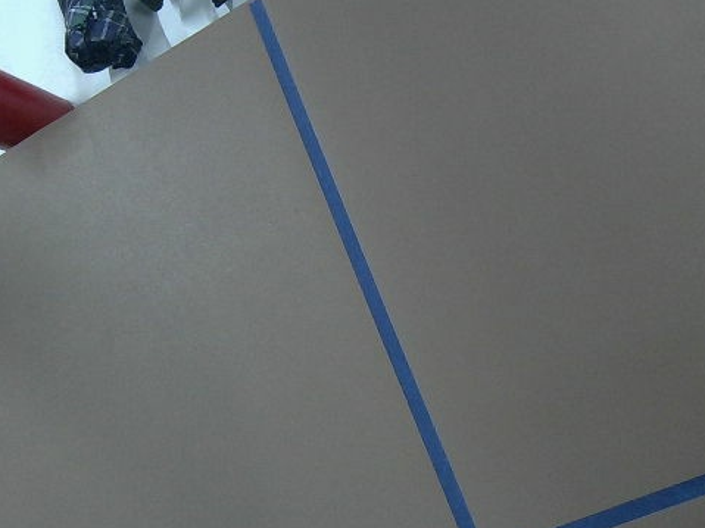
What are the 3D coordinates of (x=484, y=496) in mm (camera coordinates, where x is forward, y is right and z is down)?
(396, 78, 137)

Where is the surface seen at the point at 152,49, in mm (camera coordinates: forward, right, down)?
(643, -181, -195)

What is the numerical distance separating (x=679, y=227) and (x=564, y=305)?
0.08m

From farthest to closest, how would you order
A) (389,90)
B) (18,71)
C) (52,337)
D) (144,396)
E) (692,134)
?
1. (18,71)
2. (52,337)
3. (144,396)
4. (389,90)
5. (692,134)

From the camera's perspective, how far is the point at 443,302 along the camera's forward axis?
0.42 m

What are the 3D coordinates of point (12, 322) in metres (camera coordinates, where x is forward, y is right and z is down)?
(0.538, -0.258, 0.045)

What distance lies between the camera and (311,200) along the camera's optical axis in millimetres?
459

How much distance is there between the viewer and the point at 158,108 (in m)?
0.51

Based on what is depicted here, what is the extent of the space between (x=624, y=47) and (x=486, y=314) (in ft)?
0.58

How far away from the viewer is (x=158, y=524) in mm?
473

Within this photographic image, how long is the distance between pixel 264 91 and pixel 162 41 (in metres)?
0.21

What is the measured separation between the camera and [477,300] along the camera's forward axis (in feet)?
1.35

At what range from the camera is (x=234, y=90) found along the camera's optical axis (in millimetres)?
490

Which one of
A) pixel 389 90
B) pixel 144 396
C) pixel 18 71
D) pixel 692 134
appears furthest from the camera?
pixel 18 71

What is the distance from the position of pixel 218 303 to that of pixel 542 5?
0.28 m

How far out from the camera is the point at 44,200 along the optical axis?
54.0cm

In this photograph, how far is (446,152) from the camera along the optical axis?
1.409ft

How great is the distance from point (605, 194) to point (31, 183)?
0.42m

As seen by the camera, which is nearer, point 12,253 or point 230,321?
point 230,321

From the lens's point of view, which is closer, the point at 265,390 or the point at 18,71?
the point at 265,390

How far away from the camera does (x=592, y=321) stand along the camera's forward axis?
386mm

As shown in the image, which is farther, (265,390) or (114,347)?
(114,347)

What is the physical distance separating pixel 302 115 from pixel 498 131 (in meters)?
0.13
